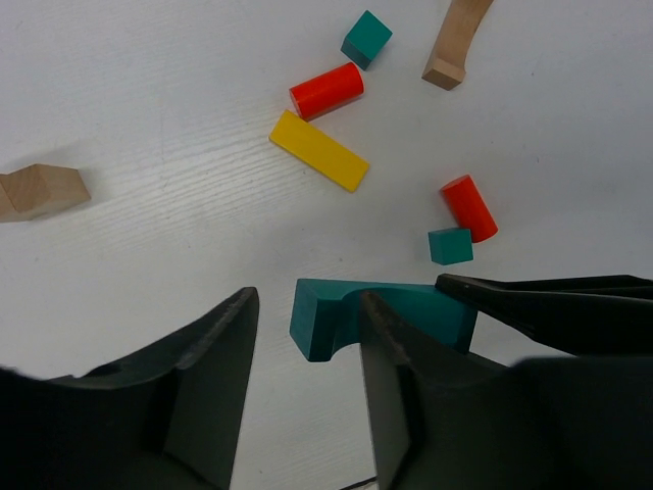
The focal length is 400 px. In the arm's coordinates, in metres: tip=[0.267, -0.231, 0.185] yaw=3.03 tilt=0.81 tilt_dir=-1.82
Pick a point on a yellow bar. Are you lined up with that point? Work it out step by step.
Yellow bar: at (302, 140)
Going straight down, the gripper lands at: (307, 296)
Gap right in the picture ≈ 0.012 m
Gap up in the picture ≈ 0.086 m
Picture right, in the arm's axes = (cos(yaw), sin(yaw)) = (cos(3.03), sin(3.03)) = (-0.994, 0.111)
Picture up, in the arm's axes = (-sin(yaw), cos(yaw)) = (-0.111, -0.994)
Move = gap right × picture right + gap up × picture up = 0.012 × (-0.994, 0.111) + 0.086 × (-0.111, -0.994) = (-0.021, -0.084) m
Goal = tip + move = (0.267, -0.231) + (-0.021, -0.084) = (0.246, -0.315) m
Distance to move = √((-0.021)² + (-0.084)²) = 0.087 m
Lined up (within 0.02 m)? 0.087 ≥ 0.02, so no
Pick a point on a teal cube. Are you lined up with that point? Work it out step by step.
Teal cube: at (368, 36)
Going straight down, the gripper lands at: (307, 296)
Gap right in the picture ≈ 0.056 m
Gap up in the picture ≈ 0.157 m
Picture right, in the arm's axes = (cos(yaw), sin(yaw)) = (cos(3.03), sin(3.03)) = (-0.994, 0.111)
Picture up, in the arm's axes = (-sin(yaw), cos(yaw)) = (-0.111, -0.994)
Move = gap right × picture right + gap up × picture up = 0.056 × (-0.994, 0.111) + 0.157 × (-0.111, -0.994) = (-0.073, -0.150) m
Goal = tip + move = (0.267, -0.231) + (-0.073, -0.150) = (0.194, -0.381) m
Distance to move = √((-0.073)² + (-0.150)²) = 0.167 m
Lined up (within 0.02 m)? 0.167 ≥ 0.02, so no
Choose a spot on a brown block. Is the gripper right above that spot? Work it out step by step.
Brown block: at (39, 189)
Going straight down, the gripper lands at: (307, 296)
Gap right in the picture ≈ -0.156 m
Gap up in the picture ≈ 0.047 m
Picture right, in the arm's axes = (cos(yaw), sin(yaw)) = (cos(3.03), sin(3.03)) = (-0.994, 0.111)
Picture up, in the arm's axes = (-sin(yaw), cos(yaw)) = (-0.111, -0.994)
Move = gap right × picture right + gap up × picture up = -0.156 × (-0.994, 0.111) + 0.047 × (-0.111, -0.994) = (0.150, -0.064) m
Goal = tip + move = (0.267, -0.231) + (0.150, -0.064) = (0.417, -0.295) m
Distance to move = √(0.150² + (-0.064)²) = 0.163 m
Lined up (within 0.02 m)? 0.163 ≥ 0.02, so no
